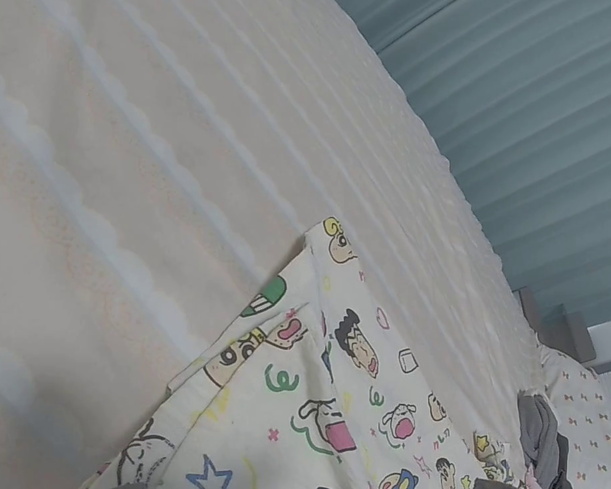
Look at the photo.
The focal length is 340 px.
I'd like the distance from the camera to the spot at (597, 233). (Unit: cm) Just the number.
127.6
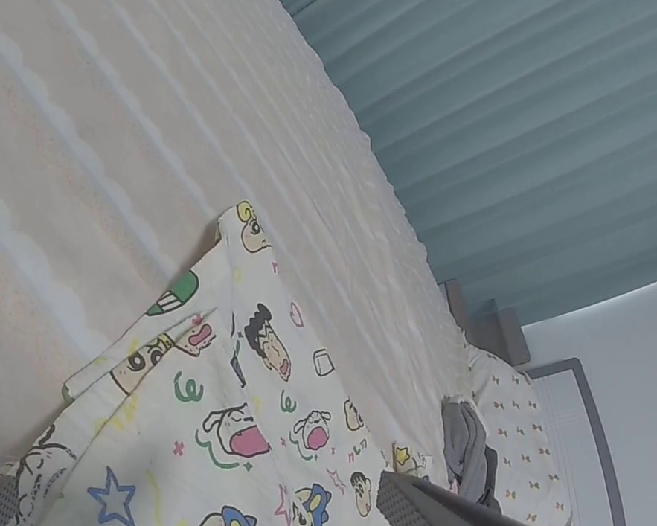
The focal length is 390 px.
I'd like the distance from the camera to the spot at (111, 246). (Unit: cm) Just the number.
18.5
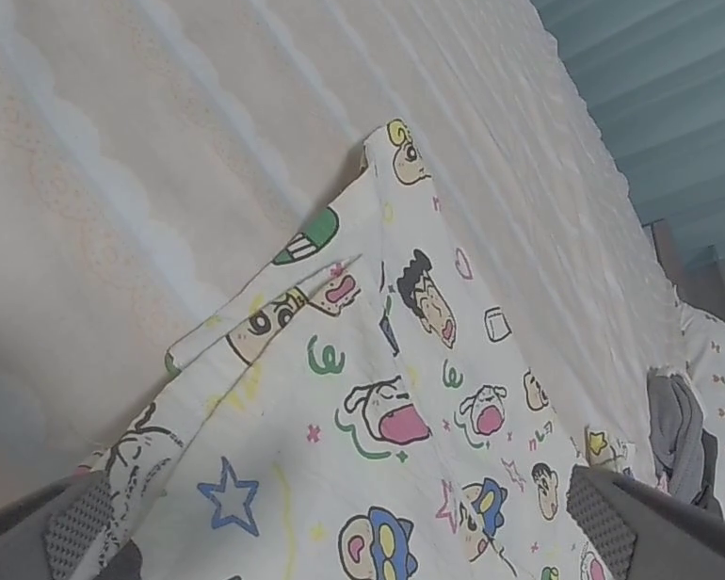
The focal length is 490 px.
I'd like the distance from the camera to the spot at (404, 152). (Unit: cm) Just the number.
29.3
